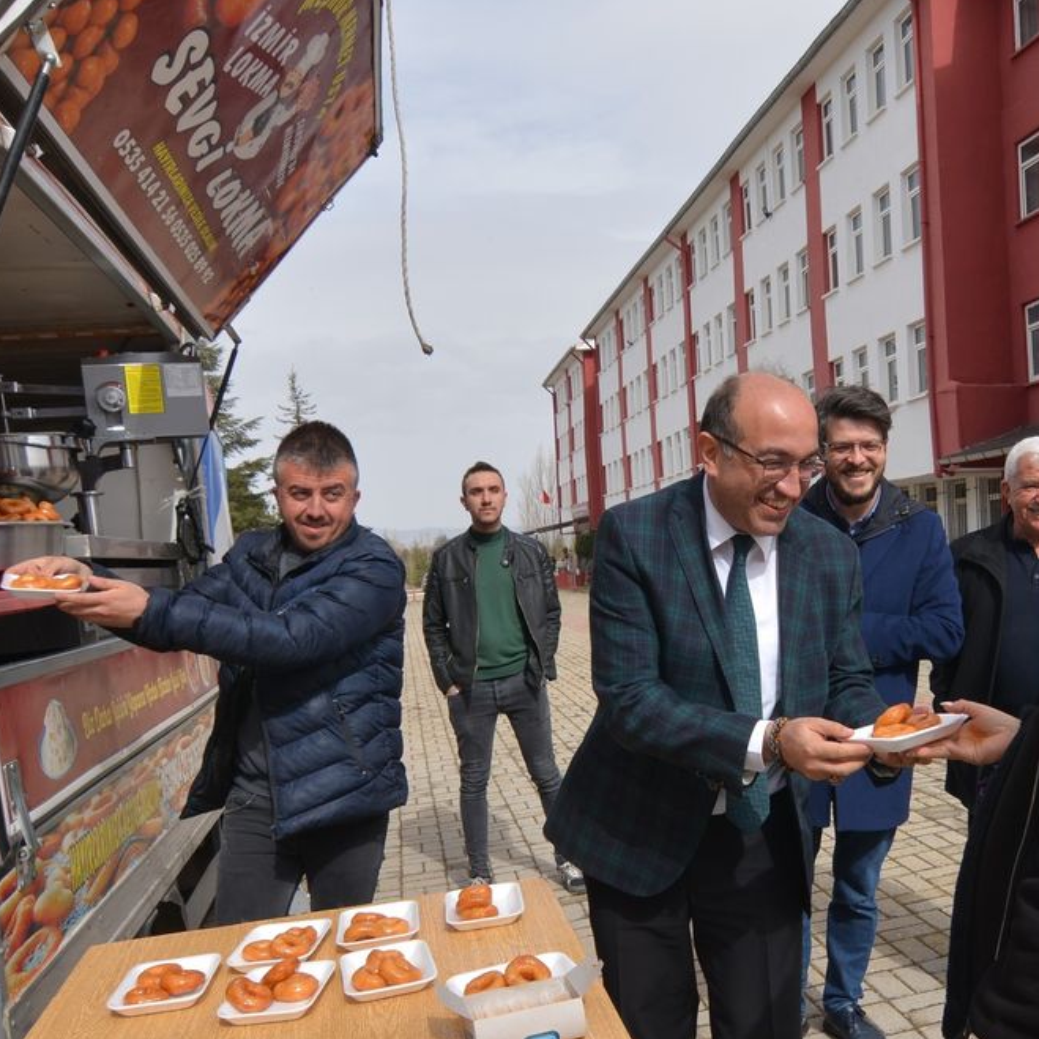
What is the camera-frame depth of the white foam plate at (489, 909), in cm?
245.7
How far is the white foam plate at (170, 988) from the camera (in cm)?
213.3
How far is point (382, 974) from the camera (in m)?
2.16
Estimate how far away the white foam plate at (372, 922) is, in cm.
247.7
